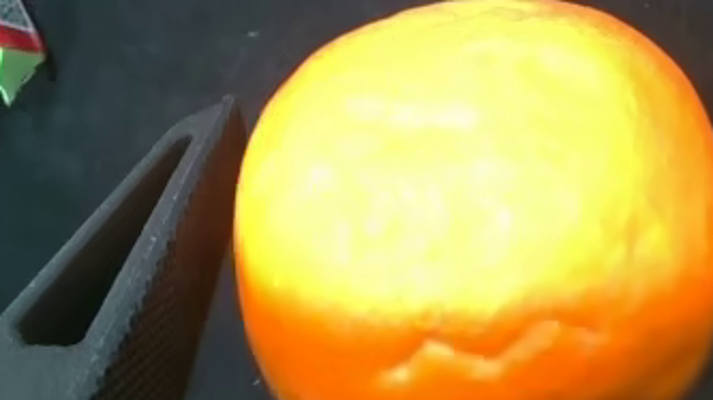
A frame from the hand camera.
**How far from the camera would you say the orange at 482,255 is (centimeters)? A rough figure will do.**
approx. 7 centimeters

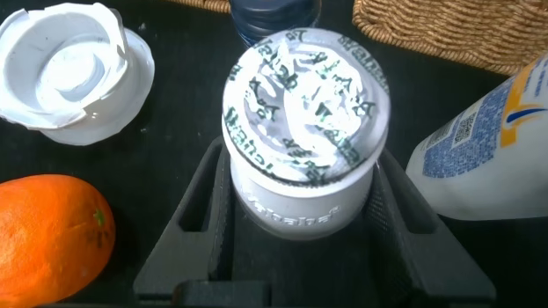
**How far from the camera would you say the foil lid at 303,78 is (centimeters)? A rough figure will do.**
approx. 8 centimeters

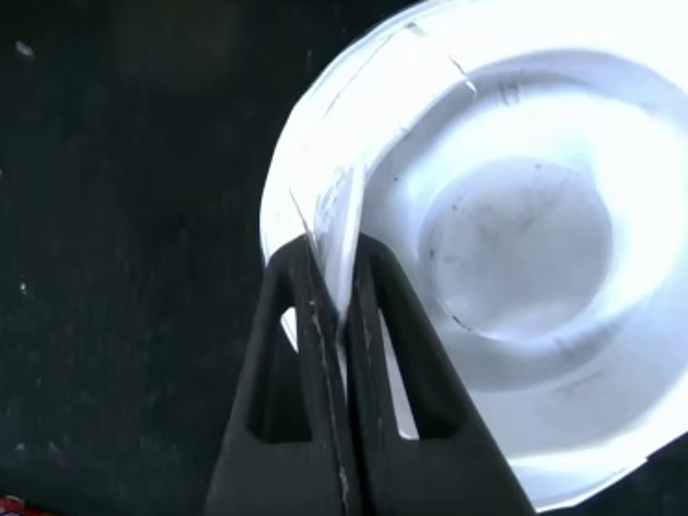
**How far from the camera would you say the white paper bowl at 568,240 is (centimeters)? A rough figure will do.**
approx. 13 centimeters

